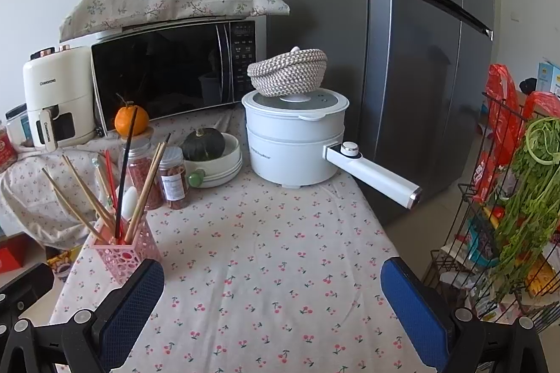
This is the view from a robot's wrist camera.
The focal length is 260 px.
Question: When pixel columns are numbered from the right, which object has the smaller column index, the green squash or the white cooker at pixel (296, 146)?
Answer: the white cooker

Question: Which way should the microwave at pixel (164, 68) be pushed to move it toward the middle of the photo, left or right?
Answer: right

Question: If someone assumed the microwave at pixel (164, 68) was exactly as large as the green squash, would they underestimate or overestimate the size of the microwave at pixel (164, 68)?
Answer: underestimate

Question: If you resized a life-size image of the green squash to match the actual dimensions of the microwave at pixel (164, 68), would you be enlarging it?
Answer: yes

Question: If the pink holder at pixel (122, 259) were nudged away from the picture's centre line, which way would it travel, right or left?
Answer: left

Question: To reach the green squash starting at the white cooker, which would be the wrong way to move in the image, left or right?
Answer: right

